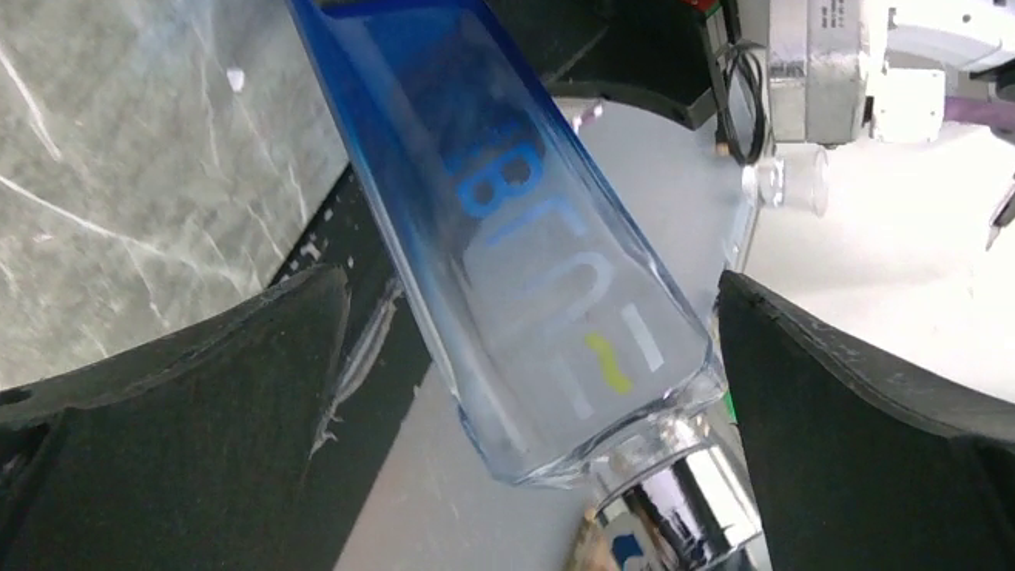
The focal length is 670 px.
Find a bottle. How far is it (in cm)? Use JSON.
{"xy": [571, 346], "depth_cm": 15.2}
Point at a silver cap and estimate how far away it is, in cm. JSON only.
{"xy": [681, 520], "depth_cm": 14.0}
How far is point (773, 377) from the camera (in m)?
0.111
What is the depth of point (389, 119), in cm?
19.4
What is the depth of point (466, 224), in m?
0.173
